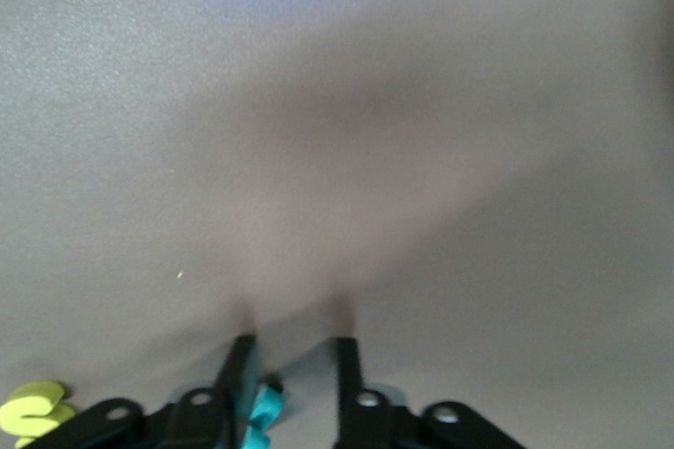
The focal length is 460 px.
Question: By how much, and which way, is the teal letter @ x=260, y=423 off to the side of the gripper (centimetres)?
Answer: Left 1.3 cm

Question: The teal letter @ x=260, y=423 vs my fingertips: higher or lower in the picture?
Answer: Lower

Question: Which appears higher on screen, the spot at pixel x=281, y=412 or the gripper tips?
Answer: The gripper tips

